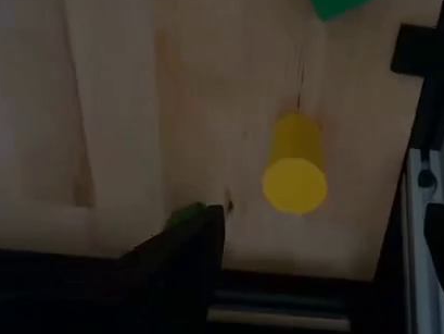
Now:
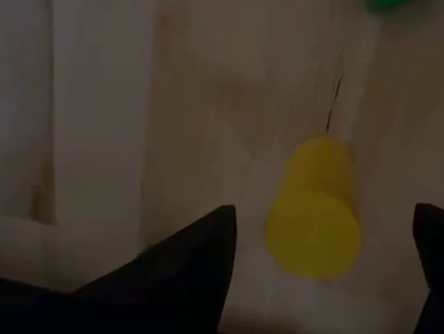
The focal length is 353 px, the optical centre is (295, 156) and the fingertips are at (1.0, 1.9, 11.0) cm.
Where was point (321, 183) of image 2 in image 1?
[297, 152]
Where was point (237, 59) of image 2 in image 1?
[222, 63]
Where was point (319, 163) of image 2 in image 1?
[295, 137]
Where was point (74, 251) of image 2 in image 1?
[113, 225]
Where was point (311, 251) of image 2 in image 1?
[295, 197]
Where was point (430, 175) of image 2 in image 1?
[378, 131]
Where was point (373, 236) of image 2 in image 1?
[342, 181]
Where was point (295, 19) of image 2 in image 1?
[262, 28]
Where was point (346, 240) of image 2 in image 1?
[317, 187]
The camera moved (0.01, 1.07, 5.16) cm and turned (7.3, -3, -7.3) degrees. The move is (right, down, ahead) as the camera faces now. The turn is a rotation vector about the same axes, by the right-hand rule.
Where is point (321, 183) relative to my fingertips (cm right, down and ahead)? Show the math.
In image 1: (297, 152)
Lens distortion: small
With the camera's turn undone = (297, 152) rotated by (-7.3, 3, 7.3) degrees = (313, 199)
Parallax in y = 199 − 183 = 16 px
Pixels from centre = 199 − 156 = 43 px
Depth = (focal length × move down − pixels from centre × move ahead) / parallax = (353 × 1.07 − 43 × 5.16) / 16 = (377.71 − 221.88) / 16 = 155.83 / 16 = 9.7 cm
Right of the camera = (x − centre x) × depth / focal length = (321 − 295) × 9.7 / 353 = 0.7 cm
Down from the camera = (y − centre y) × depth / focal length = (183 − 156) × 9.7 / 353 = 0.7 cm
From the fingertips = (right, down, depth) − fingertips = (0.7, 0.7, 9.7) − (1.0, 1.9, 11.0) = (-0.3, -1.2, -1.3) cm
Between the fingers? maybe
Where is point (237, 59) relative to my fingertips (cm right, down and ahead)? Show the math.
In image 1: (222, 63)
Lens distortion: small
With the camera's turn undone = (222, 63) rotated by (-7.3, 3, 7.3) degrees = (252, 103)
Parallax in y = 103 − 59 = 44 px
Pixels from centre = 103 − 156 = -53 px
Depth = (focal length × move down − pixels from centre × move ahead) / parallax = (353 × 1.07 − (-53) × 5.16) / 44 = (377.71 − (-273.48)) / 44 = 651.19 / 44 = 14.8 cm
Right of the camera = (x − centre x) × depth / focal length = (237 − 295) × 14.8 / 353 = -2.4 cm
Down from the camera = (y − centre y) × depth / focal length = (59 − 156) × 14.8 / 353 = -4.1 cm
From the fingertips = (right, down, depth) − fingertips = (-2.4, -4.1, 14.8) − (1.0, 1.9, 11.0) = (-3.4, -6.0, 3.8) cm
Between the fingers? no
